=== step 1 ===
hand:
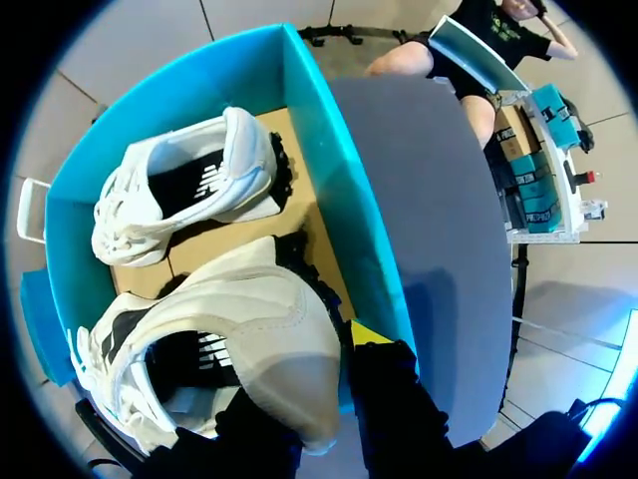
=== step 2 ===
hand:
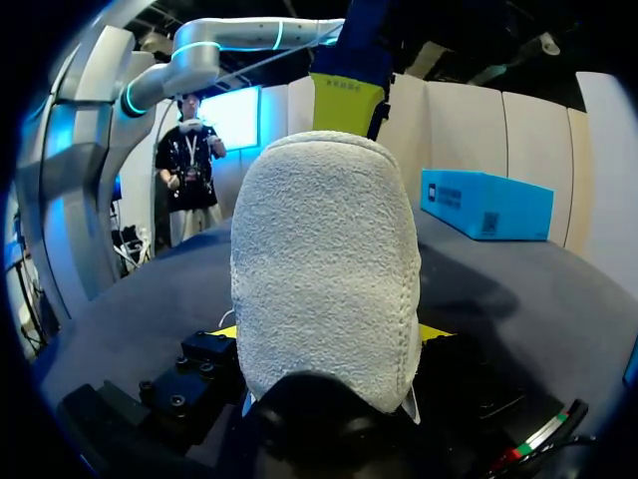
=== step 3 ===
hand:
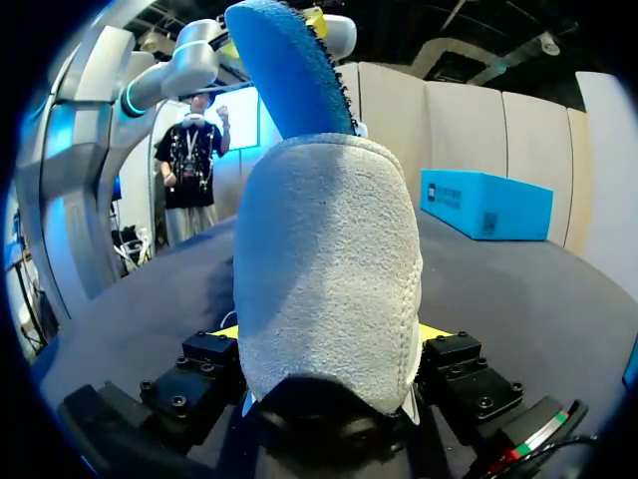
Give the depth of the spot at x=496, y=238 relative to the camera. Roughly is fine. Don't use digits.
Three hundred fifty-nine millimetres.

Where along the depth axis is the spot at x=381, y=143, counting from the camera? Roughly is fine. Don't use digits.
One thousand five hundred twenty-seven millimetres.

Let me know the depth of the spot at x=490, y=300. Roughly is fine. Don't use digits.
One hundred seventy-nine millimetres.

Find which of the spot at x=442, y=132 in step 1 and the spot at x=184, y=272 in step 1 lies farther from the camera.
The spot at x=442, y=132 in step 1.

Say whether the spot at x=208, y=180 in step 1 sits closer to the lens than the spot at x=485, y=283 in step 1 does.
Yes.

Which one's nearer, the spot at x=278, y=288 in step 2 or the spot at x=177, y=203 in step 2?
The spot at x=278, y=288 in step 2.

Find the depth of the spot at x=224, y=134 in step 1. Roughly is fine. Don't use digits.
One hundred fifty millimetres.

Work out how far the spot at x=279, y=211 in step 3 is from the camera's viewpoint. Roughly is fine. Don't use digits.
Sixty-nine millimetres.

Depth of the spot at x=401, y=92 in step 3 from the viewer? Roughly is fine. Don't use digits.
One thousand four hundred twelve millimetres.

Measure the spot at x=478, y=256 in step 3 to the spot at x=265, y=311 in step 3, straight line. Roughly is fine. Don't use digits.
Three hundred forty-nine millimetres.

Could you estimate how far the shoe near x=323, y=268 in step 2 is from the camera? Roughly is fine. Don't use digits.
Sixty-two millimetres.

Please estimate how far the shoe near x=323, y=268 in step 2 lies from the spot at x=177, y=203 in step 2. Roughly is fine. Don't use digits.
One thousand four hundred fifty millimetres.

